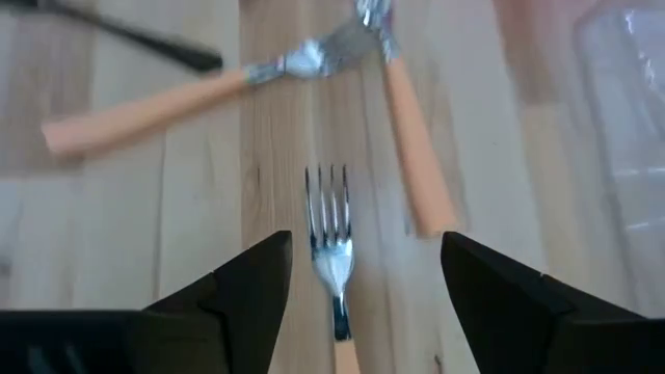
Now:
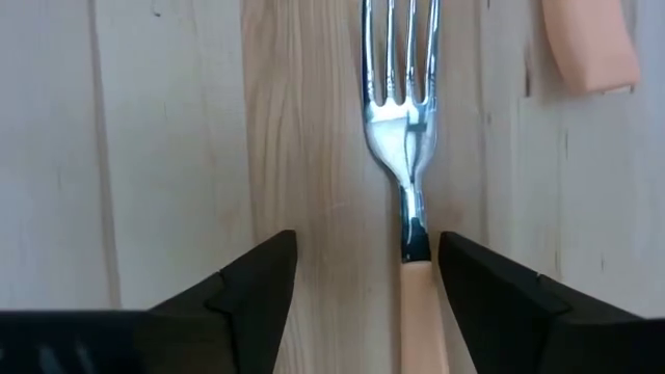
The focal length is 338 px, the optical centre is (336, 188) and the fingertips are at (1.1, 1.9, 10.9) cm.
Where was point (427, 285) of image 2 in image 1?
[351, 354]
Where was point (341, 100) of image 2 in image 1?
[299, 247]
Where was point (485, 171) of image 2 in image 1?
[387, 284]
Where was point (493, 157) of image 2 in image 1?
[389, 275]
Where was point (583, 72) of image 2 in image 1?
[427, 222]
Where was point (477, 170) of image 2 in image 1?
[382, 284]
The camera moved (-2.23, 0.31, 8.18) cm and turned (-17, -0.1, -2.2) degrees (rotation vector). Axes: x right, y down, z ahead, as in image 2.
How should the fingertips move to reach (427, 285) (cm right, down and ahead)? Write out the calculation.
In image 1: (351, 354)
Lens distortion: small
Without the rotation = (351, 354) rotated by (17, 0.1, 2.2) degrees = (346, 243)
Shift in x = 346 - 427 = -81 px
Pixels from centre = 346 - 336 = 10 px
Depth = (focal length * move right - pixels from centre * move ahead) / shift = (338 * (-2.23) - 10 * 8.18) / (-81) = (-753.74 - 81.8) / (-81) = -835.54 / (-81) = 10.3 cm
Right of the camera = (x - centre x) * depth / focal length = (427 - 336) * 10.3 / 338 = 2.8 cm
Down from the camera = (y - centre y) * depth / focal length = (285 - 188) * 10.3 / 338 = 3.0 cm
Offset = (right, down, depth) - fingertips = (2.8, 3.0, 10.3) - (1.1, 1.9, 10.9) = (1.7, 1.1, -0.6) cm
Would the fingertips close on that exact spot? yes
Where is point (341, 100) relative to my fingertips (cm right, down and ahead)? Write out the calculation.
In image 1: (299, 247)
Lens distortion: small
Without the rotation = (299, 247) rotated by (17, 0.1, 2.2) degrees = (300, 144)
Shift in y = 144 - 100 = 44 px
Pixels from centre = 144 - 188 = -44 px
Depth = (focal length * move down - pixels from centre * move ahead) / shift = (338 * 0.31 - (-44) * 8.18) / 44 = (104.78 - (-359.92)) / 44 = 464.7 / 44 = 10.6 cm
Right of the camera = (x - centre x) * depth / focal length = (341 - 336) * 10.6 / 338 = 0.2 cm
Down from the camera = (y - centre y) * depth / focal length = (100 - 188) * 10.6 / 338 = -2.8 cm
Offset = (right, down, depth) - fingertips = (0.2, -2.8, 10.6) - (1.1, 1.9, 10.9) = (-0.9, -4.7, -0.3) cm
Would the fingertips close on that exact spot? no
